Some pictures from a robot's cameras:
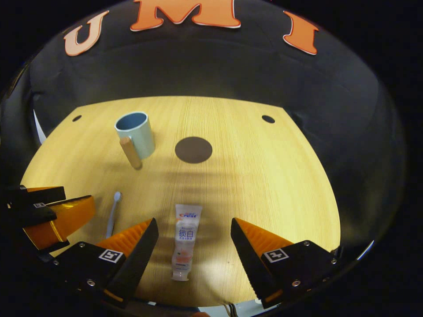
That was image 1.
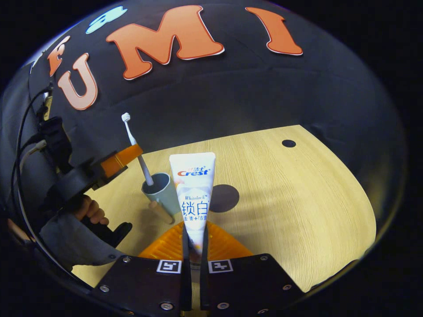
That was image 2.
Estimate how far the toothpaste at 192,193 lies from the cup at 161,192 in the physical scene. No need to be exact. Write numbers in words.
Eighteen centimetres.
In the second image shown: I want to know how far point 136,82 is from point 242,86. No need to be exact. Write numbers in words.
Thirty-eight centimetres.
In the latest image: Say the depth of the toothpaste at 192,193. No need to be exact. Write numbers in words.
Eleven centimetres.
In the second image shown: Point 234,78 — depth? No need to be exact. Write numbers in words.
Forty centimetres.
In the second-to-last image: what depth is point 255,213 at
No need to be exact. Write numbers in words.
Twenty-four centimetres.
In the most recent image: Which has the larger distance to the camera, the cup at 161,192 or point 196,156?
The cup at 161,192.
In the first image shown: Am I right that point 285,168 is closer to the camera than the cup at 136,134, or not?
No.
